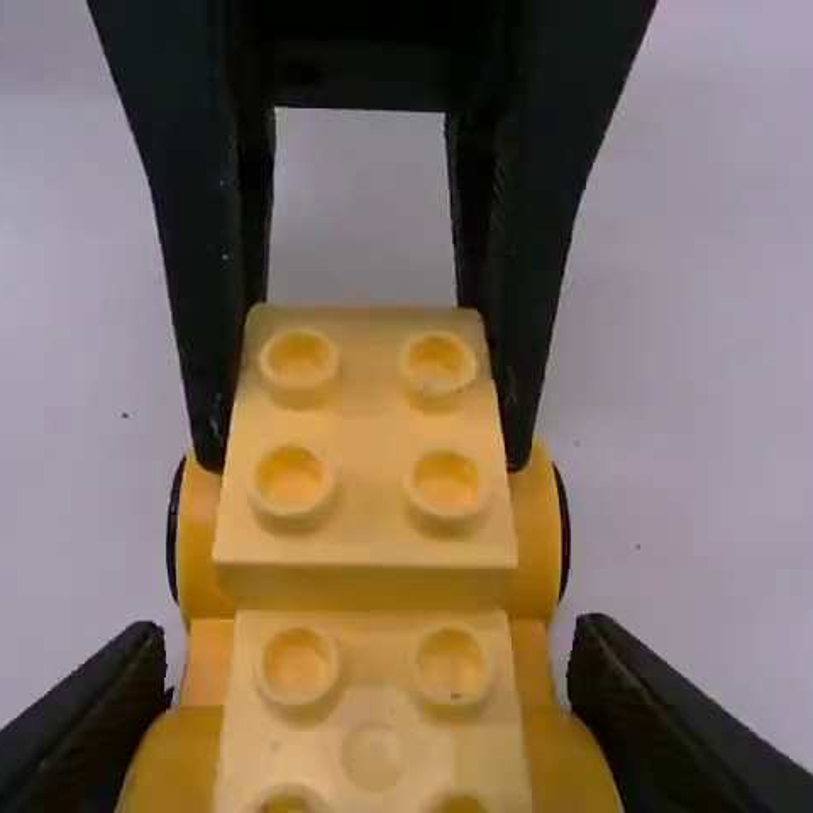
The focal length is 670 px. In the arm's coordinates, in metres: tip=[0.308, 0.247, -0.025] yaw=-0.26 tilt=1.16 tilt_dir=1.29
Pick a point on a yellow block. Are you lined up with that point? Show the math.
Yellow block: pixel (366, 432)
Spot straight below the gripper: (376, 657)
Error right in the picture ≈ -0.002 m
Error up in the picture ≈ 0.014 m
Picture right, in the arm's axes = (cos(yaw), sin(yaw)) = (cos(-0.26), sin(-0.26)) = (0.966, -0.257)
Picture up, in the arm's axes = (-sin(yaw), cos(yaw)) = (0.257, 0.966)
Move = error right × picture right + error up × picture up = -0.002 × (0.966, -0.257) + 0.014 × (0.257, 0.966) = (0.002, 0.014) m
Target = tip + move = (0.308, 0.247) + (0.002, 0.014) = (0.310, 0.261) m
Length of the move = √(0.002² + 0.014²) = 0.014 m
Lined up (within 0.02 m)? 0.014 < 0.02, so yes
